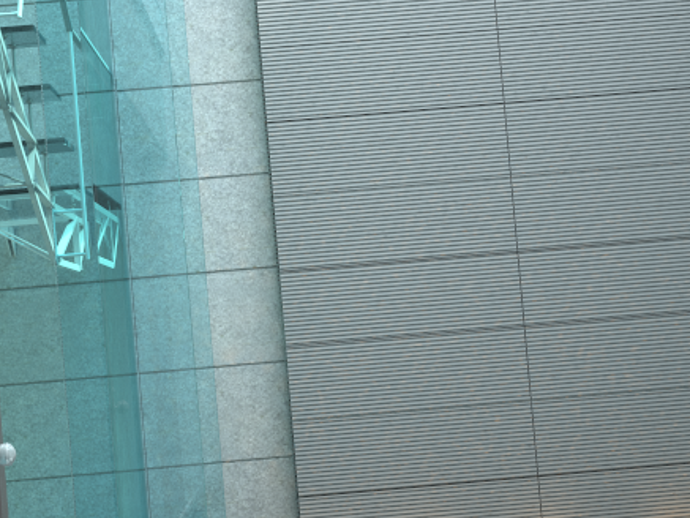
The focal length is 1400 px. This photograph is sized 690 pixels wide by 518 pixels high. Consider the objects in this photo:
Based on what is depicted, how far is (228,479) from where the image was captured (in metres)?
5.90

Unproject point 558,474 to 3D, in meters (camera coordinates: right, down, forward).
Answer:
(0.88, 0.89, 5.79)

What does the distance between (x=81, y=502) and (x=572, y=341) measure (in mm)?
2509

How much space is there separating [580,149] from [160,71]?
2331 millimetres

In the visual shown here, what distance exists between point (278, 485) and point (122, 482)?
6.41ft

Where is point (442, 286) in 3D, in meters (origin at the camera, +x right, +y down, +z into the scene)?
(0.40, 0.12, 5.81)

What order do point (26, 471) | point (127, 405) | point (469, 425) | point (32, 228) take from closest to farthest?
point (26, 471) < point (32, 228) < point (127, 405) < point (469, 425)

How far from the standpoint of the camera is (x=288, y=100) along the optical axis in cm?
583

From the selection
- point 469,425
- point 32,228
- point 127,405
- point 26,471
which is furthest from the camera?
point 469,425

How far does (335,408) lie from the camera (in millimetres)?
5764

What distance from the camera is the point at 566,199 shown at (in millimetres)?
5849

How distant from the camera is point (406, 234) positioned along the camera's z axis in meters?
5.81

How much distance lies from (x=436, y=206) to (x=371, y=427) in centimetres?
95

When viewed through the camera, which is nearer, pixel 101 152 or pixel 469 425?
pixel 101 152

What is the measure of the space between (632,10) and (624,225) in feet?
2.96

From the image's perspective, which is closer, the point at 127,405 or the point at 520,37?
the point at 127,405

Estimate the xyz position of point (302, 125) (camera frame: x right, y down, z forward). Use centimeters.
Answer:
(-18, -55, 582)

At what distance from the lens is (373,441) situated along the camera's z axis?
18.9 feet

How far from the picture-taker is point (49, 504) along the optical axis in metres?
3.62

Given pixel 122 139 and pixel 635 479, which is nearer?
pixel 122 139

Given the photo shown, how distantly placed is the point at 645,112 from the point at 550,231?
25.0 inches

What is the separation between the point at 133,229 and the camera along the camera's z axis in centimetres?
406

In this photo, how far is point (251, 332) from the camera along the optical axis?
19.5 feet
